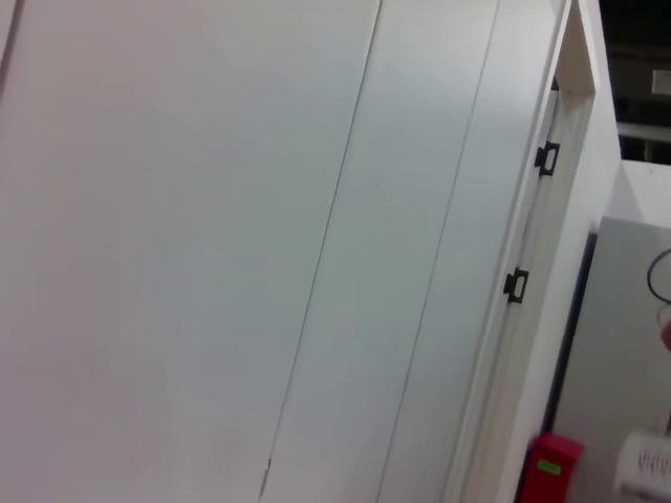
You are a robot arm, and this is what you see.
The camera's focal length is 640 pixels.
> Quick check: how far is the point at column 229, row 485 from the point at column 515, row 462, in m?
2.34 metres
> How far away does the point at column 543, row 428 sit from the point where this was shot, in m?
3.34 metres
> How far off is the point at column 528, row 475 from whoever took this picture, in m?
3.05 metres
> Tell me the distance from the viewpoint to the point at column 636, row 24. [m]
5.41 metres
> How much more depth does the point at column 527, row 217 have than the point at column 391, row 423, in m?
1.51 metres
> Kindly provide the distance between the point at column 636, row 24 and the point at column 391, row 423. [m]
5.52 metres
